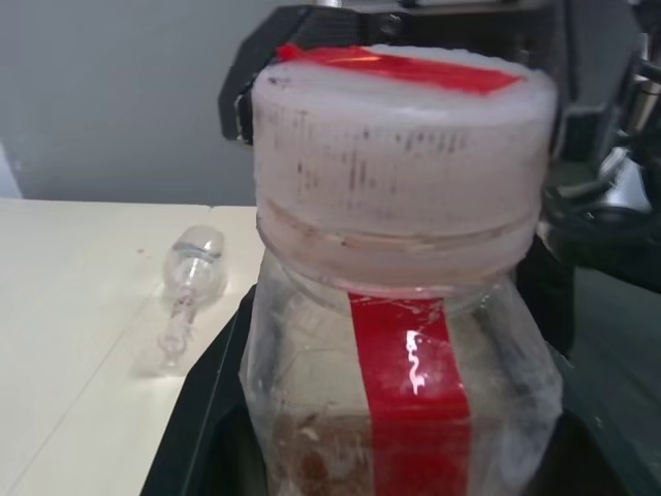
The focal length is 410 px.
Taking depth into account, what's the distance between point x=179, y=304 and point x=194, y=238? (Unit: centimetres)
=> It's about 7.7 cm.
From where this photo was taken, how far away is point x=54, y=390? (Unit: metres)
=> Roughly 0.330 m.
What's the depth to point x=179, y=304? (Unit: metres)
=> Approximately 0.367 m.
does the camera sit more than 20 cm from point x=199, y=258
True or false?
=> true
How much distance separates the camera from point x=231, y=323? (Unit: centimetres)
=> Looks like 7.4 cm.
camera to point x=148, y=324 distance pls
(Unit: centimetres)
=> Somewhere near 39.6 cm.
